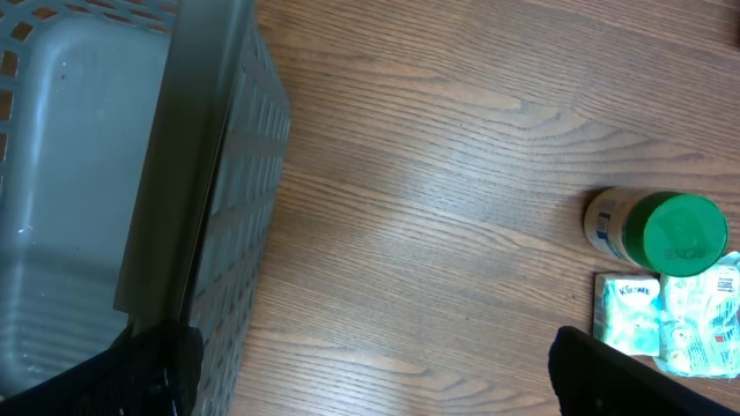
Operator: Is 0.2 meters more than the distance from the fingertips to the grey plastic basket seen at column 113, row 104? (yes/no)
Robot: No.
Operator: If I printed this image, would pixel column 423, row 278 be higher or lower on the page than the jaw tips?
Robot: Pixel column 423, row 278 is higher in the image.
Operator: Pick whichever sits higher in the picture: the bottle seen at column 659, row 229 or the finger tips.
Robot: The bottle seen at column 659, row 229 is higher in the picture.
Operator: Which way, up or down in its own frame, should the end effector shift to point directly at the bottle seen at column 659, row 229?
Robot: The gripper should go down.
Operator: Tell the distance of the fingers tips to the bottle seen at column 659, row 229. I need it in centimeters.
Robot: My estimate: 29.3 centimeters.
